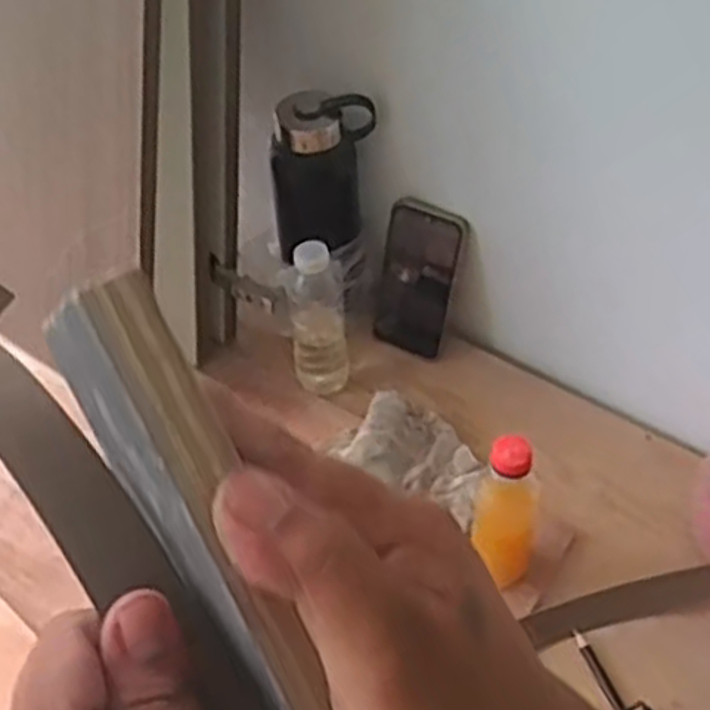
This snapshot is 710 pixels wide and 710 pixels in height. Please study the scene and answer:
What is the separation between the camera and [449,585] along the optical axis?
25.0cm

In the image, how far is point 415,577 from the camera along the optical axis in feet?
0.813

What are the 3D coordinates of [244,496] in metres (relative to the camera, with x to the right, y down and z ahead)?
(-0.028, 0.036, 0.242)

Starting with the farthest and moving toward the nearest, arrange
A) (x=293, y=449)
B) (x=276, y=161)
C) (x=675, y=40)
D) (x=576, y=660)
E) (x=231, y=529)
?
(x=276, y=161) > (x=576, y=660) > (x=675, y=40) > (x=293, y=449) > (x=231, y=529)

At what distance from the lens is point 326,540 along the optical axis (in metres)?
0.242

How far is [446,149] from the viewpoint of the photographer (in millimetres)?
936

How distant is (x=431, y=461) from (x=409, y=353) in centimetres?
15.7

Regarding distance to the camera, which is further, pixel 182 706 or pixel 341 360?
pixel 341 360

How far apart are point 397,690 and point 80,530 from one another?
0.327ft

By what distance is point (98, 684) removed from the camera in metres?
0.254

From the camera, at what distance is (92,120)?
2.657ft

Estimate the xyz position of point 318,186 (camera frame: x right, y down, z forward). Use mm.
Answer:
(-36, -165, 935)

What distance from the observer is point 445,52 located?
87.8 centimetres

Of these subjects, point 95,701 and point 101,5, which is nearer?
point 95,701

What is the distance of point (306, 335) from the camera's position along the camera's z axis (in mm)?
946

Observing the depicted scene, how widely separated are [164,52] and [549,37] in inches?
12.77

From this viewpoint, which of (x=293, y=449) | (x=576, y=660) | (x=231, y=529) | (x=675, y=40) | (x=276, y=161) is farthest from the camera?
(x=276, y=161)

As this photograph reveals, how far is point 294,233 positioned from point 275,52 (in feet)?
0.593

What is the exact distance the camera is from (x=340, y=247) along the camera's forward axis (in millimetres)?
979

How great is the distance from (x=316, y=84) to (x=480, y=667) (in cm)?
78.5

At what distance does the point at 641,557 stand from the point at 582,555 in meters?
0.051

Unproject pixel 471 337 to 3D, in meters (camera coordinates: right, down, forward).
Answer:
(0.125, -0.019, 1.031)

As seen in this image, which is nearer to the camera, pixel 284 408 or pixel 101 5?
pixel 101 5
